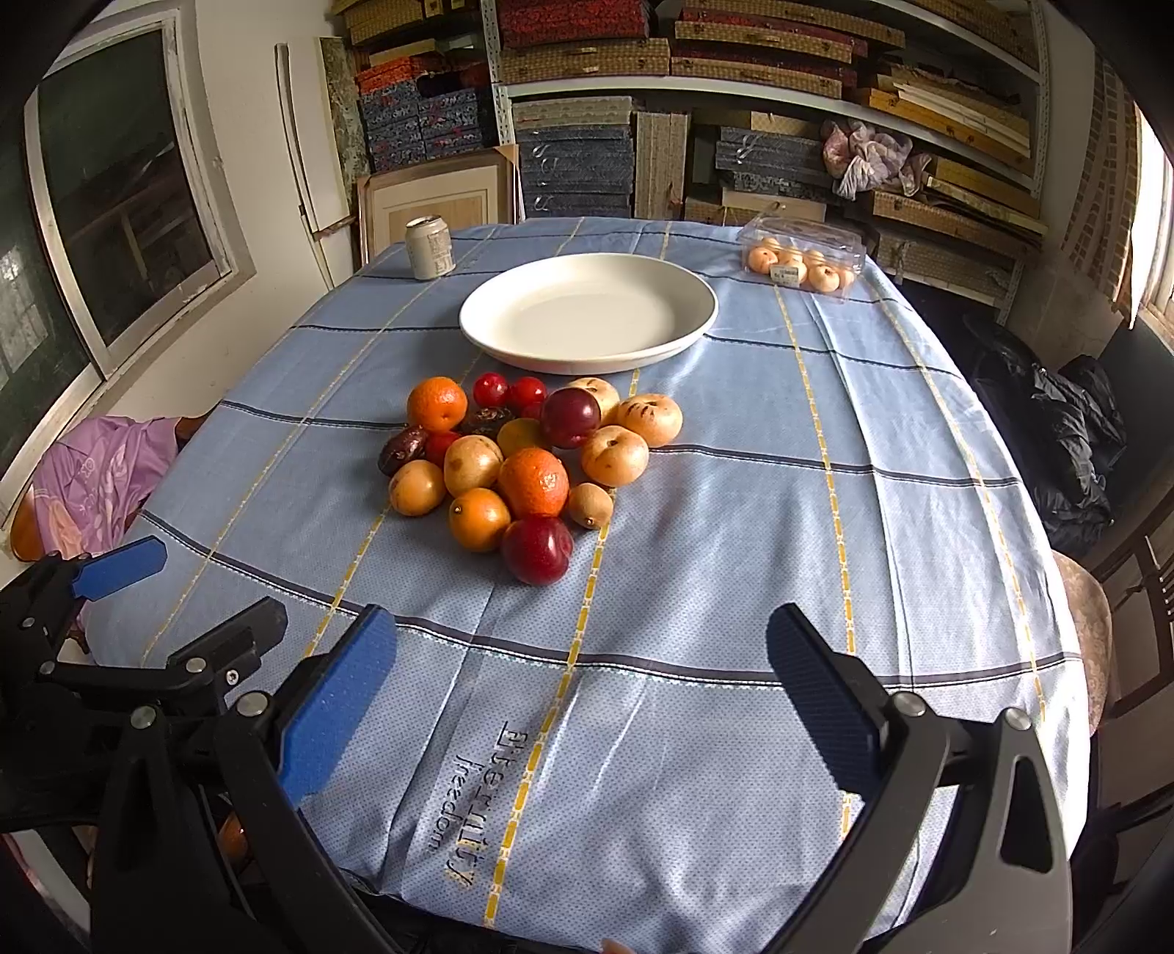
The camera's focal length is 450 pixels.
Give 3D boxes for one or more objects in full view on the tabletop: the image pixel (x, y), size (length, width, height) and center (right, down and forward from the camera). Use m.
- red cherry: [538, 550], [0.037, 0.032, 0.031], [-0.028, 0.045, 0.251] m
- orange citrus fruit: [478, 519], [0.032, 0.029, 0.034], [-0.063, 0.031, 0.264] m
- yellow round pear: [656, 417], [0.039, 0.039, 0.032], [0.047, -0.038, 0.320] m

